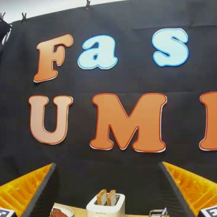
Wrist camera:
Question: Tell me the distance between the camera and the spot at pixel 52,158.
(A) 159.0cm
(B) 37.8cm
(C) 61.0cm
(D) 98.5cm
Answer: D

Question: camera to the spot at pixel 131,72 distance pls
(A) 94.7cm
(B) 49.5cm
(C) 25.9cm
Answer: A

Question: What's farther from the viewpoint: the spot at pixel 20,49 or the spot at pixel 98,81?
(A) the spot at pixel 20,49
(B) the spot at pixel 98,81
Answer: A

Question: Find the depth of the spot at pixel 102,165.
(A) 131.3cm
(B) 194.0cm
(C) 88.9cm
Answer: C

